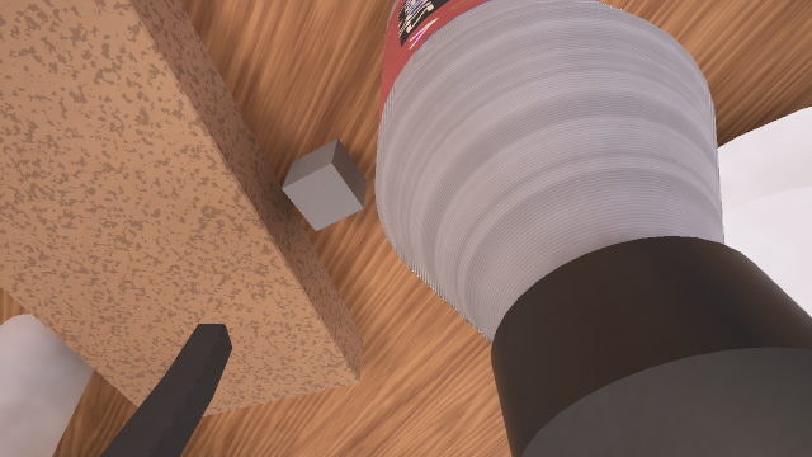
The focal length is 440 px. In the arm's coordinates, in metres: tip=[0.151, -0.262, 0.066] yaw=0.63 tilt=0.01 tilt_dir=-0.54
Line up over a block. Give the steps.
Block: at (326, 185)
Going straight down, the gripper lands at: (374, 187)
Offset right in the image ≈ -0.017 m
Offset up in the image ≈ 0.014 m
Image right, in the arm's axes = (cos(yaw), sin(yaw)) = (cos(0.63), sin(0.63)) = (0.808, 0.589)
Image up, in the arm's axes = (-sin(yaw), cos(yaw)) = (-0.589, 0.808)
Move = offset right × image right + offset up × image up = -0.017 × (0.808, 0.589) + 0.014 × (-0.589, 0.808) = (-0.022, 0.001) m
New position = tip + move = (0.151, -0.262) + (-0.022, 0.001) = (0.129, -0.261) m
Length of the move = √((-0.022)² + 0.001²) = 0.022 m
Lined up already (within 0.02 m)? 0.022 ≥ 0.02, so no
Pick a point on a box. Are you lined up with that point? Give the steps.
Box: at (154, 207)
Going straight down, the gripper lands at: (374, 187)
Offset right in the image ≈ -0.082 m
Offset up in the image ≈ 0.010 m (as if seen from straight overhead; perspective puts the point's pixel below the landing spot)
Image right, in the arm's axes = (cos(yaw), sin(yaw)) = (cos(0.63), sin(0.63)) = (0.808, 0.589)
Image up, in the arm's axes = (-sin(yaw), cos(yaw)) = (-0.589, 0.808)
Move = offset right × image right + offset up × image up = -0.082 × (0.808, 0.589) + 0.010 × (-0.589, 0.808) = (-0.072, -0.040) m
New position = tip + move = (0.151, -0.262) + (-0.072, -0.040) = (0.079, -0.302) m
Length of the move = √((-0.072)² + (-0.040)²) = 0.082 m
Lined up (within 0.02 m)? 0.082 ≥ 0.02, so no
